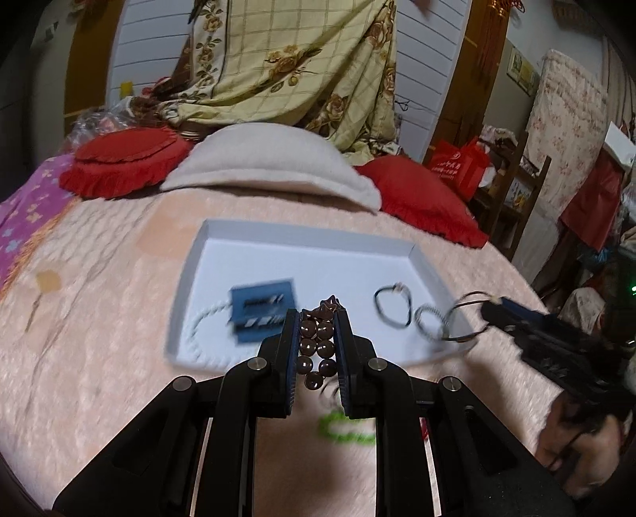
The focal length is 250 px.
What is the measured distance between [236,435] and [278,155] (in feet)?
1.486

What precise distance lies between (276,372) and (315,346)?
0.041 m

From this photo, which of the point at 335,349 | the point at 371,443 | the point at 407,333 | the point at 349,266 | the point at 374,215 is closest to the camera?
the point at 335,349

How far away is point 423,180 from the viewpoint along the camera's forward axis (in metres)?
0.572

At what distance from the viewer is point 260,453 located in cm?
14.2

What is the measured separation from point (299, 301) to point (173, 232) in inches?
8.23

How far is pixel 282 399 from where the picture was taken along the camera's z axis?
67mm

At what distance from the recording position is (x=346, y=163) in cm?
47.6

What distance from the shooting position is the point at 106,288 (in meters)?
0.202

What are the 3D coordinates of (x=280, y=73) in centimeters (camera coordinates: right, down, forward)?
(-13.2, -73.1, 74.7)

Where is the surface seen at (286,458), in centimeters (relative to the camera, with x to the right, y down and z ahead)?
(-2.1, 15.3, 14.3)

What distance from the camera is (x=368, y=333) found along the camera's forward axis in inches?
10.33

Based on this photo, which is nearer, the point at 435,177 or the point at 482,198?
the point at 435,177

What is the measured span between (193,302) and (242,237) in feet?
0.414

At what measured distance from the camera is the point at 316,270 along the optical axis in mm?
325

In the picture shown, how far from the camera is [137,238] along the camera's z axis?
268 millimetres

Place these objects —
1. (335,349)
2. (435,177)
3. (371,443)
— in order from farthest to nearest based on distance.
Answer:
(435,177)
(371,443)
(335,349)

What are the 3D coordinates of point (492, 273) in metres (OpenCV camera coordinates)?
(0.417, 0.030, 0.464)

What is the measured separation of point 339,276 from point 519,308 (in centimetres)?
22.7

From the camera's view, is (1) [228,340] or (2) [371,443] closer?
(2) [371,443]

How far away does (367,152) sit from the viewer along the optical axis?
3.341 ft

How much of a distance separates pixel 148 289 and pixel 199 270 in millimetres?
69

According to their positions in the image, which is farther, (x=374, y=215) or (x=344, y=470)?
(x=374, y=215)
